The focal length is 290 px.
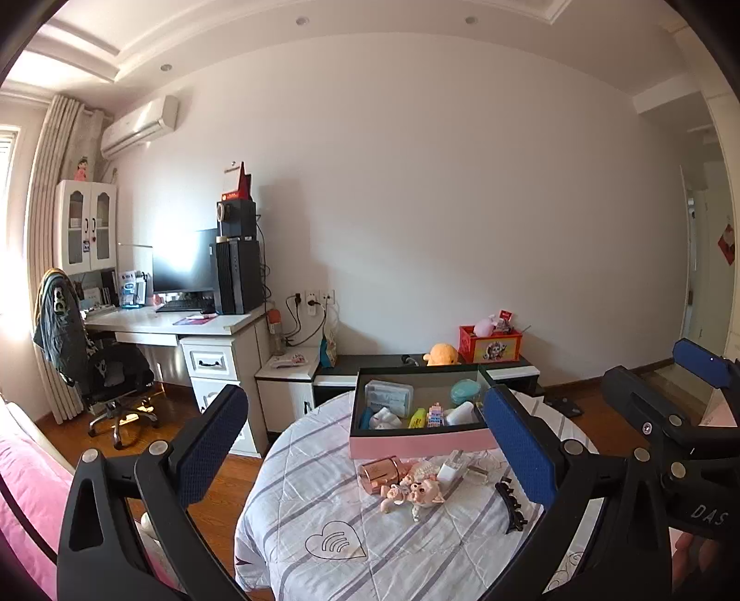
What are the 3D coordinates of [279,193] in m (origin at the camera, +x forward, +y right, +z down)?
(1.533, -0.490, -0.652)

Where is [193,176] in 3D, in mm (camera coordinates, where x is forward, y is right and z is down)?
(1528, -1137, -855)

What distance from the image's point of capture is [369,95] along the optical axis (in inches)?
55.49

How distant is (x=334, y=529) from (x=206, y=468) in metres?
0.29

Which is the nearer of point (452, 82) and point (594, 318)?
point (452, 82)

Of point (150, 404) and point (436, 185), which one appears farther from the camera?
point (150, 404)

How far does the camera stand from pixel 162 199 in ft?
5.12

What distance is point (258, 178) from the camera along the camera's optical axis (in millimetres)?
1522

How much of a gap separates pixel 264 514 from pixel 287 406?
112.0 centimetres

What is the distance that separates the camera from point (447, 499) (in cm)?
30.4

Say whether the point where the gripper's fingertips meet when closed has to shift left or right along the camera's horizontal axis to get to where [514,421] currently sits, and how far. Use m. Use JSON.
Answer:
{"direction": "right", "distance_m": 0.051}

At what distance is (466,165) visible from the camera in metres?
1.47

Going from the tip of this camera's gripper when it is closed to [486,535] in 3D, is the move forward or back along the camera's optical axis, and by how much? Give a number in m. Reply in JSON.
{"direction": "forward", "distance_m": 0.099}

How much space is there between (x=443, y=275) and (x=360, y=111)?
111.3 centimetres

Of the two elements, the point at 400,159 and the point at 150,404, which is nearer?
the point at 400,159

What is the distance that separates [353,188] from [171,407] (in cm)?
195.9

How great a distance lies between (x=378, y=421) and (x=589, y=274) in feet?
6.39

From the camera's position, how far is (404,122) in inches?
56.53

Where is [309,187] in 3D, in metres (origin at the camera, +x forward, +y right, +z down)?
(1.524, -0.307, -0.668)

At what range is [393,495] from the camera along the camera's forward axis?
0.28m

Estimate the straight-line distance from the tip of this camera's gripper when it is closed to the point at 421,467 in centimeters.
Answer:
30.0

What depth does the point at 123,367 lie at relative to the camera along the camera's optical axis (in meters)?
1.29

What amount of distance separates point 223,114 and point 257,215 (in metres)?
0.83

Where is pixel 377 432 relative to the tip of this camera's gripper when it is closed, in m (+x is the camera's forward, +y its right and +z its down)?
(0.266, 0.021, 0.156)

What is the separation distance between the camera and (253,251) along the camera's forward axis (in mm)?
1428
